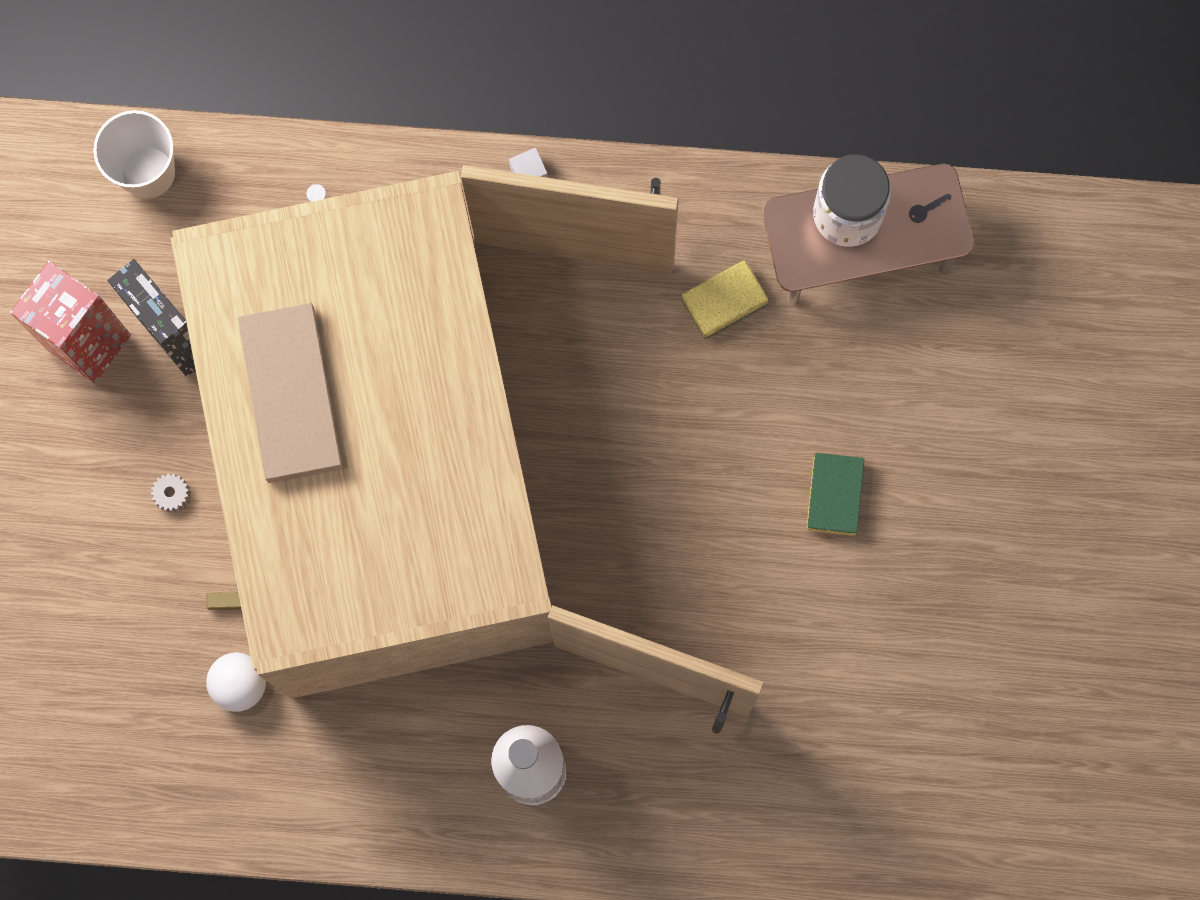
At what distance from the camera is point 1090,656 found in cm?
308.4

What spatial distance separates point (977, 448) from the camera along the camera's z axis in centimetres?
312.8

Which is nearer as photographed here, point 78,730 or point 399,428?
point 399,428

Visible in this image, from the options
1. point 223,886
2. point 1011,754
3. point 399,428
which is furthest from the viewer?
point 223,886

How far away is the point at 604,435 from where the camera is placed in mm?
3135

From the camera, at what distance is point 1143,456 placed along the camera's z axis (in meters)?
3.124

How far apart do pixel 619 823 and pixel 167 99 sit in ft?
4.882

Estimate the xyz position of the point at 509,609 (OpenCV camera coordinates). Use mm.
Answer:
(-94, 167, 2815)

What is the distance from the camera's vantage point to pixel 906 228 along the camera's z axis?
10.082 ft

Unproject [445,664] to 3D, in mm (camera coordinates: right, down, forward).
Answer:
(-177, 245, 3081)

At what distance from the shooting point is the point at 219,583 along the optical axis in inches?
122.41

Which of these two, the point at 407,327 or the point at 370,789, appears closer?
the point at 407,327

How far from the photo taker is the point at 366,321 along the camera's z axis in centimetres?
287.2

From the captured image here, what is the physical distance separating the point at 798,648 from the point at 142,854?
78.2 centimetres

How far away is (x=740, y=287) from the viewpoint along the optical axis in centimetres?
313.8

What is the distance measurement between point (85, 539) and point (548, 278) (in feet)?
2.027

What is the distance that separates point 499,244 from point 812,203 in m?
0.372

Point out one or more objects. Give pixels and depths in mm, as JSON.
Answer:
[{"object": "ball", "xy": [234, 682], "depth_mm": 3022}, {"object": "bottle", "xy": [529, 764], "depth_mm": 2769}]
